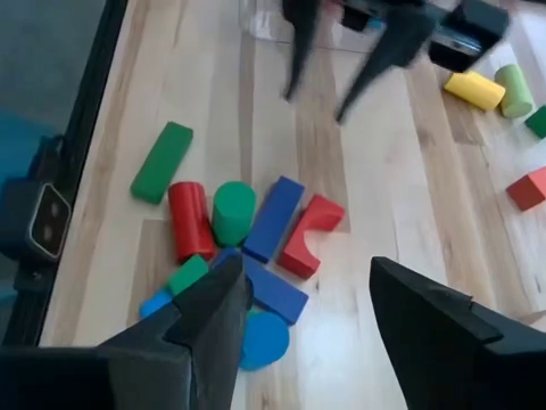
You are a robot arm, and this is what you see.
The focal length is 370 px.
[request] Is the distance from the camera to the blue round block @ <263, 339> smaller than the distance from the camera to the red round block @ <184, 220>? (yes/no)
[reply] Yes.
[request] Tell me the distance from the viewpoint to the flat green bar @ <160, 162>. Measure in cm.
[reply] 31.1 cm.
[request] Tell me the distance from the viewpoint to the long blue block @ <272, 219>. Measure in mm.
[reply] 305 mm.
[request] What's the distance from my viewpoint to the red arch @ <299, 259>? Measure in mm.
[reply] 278 mm.
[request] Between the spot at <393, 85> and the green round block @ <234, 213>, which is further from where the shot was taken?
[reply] The spot at <393, 85>.
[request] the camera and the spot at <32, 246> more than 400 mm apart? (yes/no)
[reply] No.
